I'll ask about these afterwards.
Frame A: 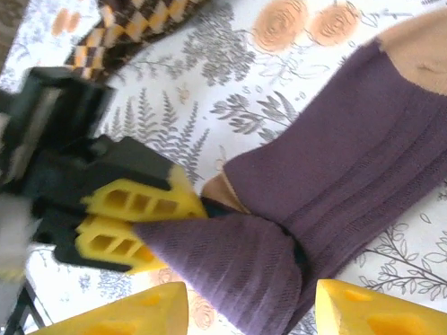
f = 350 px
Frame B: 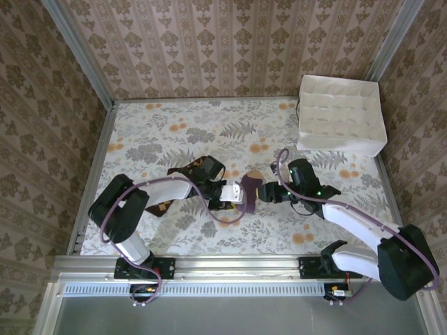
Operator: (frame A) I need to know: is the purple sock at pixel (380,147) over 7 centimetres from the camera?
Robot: Yes
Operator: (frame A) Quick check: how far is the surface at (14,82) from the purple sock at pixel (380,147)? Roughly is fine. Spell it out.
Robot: Fifty-four centimetres
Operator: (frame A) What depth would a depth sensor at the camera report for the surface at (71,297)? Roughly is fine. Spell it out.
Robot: Thirty-three centimetres
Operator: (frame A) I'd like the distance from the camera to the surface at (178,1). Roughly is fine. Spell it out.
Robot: Twenty-nine centimetres
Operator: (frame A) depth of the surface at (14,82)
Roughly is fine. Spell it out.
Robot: Fifty-three centimetres
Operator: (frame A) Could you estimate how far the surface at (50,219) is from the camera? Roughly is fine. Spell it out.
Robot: Sixteen centimetres
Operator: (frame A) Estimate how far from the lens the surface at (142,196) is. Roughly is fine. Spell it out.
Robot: Seventeen centimetres
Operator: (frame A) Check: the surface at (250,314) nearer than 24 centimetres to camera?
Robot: Yes
